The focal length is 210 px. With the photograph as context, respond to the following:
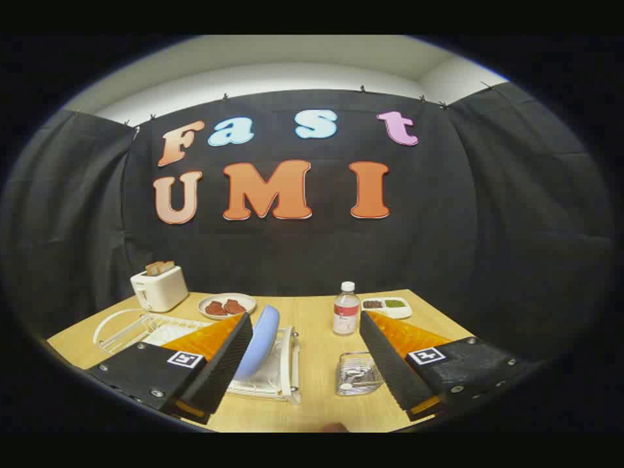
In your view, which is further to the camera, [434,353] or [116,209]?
[116,209]

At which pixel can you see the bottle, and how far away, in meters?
[346, 309], 0.442 meters

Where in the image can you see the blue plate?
(260, 341)

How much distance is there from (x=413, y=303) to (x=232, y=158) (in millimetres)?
897

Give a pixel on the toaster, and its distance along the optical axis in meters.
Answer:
[158,288], 0.513 meters

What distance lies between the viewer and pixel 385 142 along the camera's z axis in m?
0.729

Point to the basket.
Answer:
[357, 375]

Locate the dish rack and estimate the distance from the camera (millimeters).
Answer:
(149, 328), 404 millimeters

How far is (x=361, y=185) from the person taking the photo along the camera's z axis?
74.3cm

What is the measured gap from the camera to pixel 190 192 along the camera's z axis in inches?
29.06

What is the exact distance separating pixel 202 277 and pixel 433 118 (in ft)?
4.251

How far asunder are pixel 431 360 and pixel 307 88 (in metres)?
1.044

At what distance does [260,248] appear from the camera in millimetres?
758

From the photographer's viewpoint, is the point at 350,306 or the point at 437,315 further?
the point at 437,315

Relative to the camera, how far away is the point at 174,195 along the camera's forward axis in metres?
0.739

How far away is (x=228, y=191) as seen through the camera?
739 millimetres

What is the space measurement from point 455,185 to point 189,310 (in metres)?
1.159

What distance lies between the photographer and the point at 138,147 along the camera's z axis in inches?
27.99

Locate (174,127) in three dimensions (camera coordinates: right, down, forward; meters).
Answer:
(-0.617, -0.576, 0.711)

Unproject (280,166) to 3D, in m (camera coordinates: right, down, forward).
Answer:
(-0.111, -0.284, 0.732)

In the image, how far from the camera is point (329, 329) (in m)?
0.520

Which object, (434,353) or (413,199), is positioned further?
(413,199)
